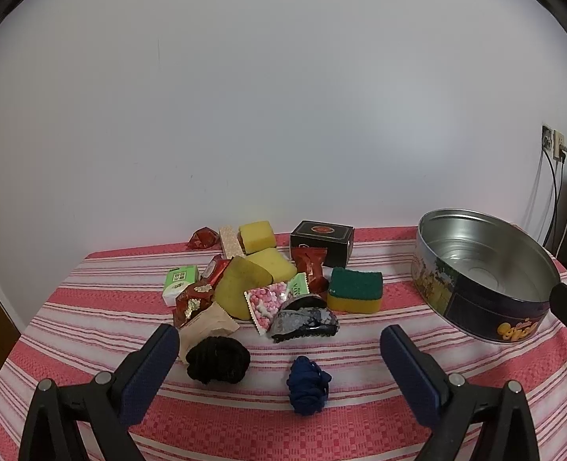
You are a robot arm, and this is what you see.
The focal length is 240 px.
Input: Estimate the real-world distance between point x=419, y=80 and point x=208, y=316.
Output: around 20.0 inches
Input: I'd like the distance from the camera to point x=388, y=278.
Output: around 12.8 inches
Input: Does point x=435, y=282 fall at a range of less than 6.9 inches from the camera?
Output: no
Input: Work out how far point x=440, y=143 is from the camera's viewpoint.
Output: around 15.1 inches
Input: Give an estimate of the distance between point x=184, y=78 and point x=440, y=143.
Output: around 19.1 inches
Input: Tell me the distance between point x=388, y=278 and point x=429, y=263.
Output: around 3.0 inches
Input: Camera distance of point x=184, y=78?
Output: around 13.6 inches
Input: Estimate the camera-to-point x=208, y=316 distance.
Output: around 10.2 inches
